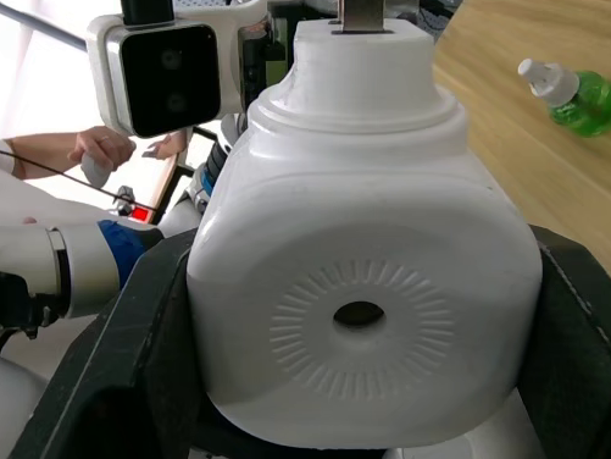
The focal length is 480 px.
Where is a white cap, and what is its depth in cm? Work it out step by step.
Pixel: (554, 83)
Edges: (522, 61), (573, 97)
Size in pixels = √((573 − 522)² + (97 − 61)²) = 62 px
Actual size ≈ 4.9 cm
Depth = focal length × actual size / size in pixels = 480 × 4.9 / 62 = 37.9 cm
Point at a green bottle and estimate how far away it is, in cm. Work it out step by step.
Pixel: (583, 101)
Edges: (554, 120), (579, 72)
Size in pixels = √((579 − 554)² + (120 − 72)²) = 54 px
Actual size ≈ 4.2 cm
Depth = focal length × actual size / size in pixels = 480 × 4.2 / 54 = 37.3 cm
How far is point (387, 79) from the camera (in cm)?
7.0
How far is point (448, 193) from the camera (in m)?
0.067
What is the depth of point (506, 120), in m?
0.504
